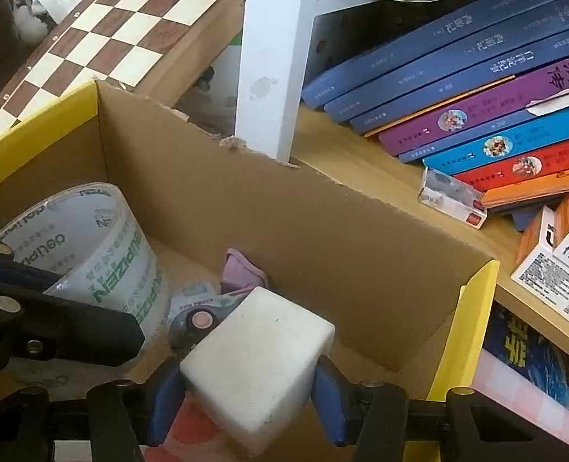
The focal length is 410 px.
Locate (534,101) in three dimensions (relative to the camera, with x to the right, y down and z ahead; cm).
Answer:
(17.4, -9.3, 24.0)

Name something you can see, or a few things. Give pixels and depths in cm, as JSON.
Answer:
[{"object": "white block", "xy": [260, 361], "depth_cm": 13.3}, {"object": "open cardboard box", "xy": [316, 231], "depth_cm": 20.6}]

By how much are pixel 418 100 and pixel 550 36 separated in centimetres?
11.9

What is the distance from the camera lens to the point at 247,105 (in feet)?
0.921

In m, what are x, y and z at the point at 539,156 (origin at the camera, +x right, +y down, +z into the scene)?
(0.190, -0.059, 0.262)

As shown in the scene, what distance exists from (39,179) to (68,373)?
13.8 cm

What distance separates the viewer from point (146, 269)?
138 mm

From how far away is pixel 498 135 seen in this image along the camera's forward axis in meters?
0.273

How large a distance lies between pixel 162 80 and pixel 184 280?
0.142 meters

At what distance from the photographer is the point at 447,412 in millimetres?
83

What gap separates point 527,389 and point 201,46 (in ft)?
1.160

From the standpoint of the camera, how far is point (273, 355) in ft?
0.441

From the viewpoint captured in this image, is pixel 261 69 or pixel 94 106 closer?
pixel 94 106

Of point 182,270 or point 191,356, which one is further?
point 182,270

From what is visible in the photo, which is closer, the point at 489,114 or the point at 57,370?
the point at 57,370

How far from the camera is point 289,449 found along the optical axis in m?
0.209

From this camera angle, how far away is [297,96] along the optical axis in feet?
0.887

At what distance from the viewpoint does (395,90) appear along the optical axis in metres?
0.306
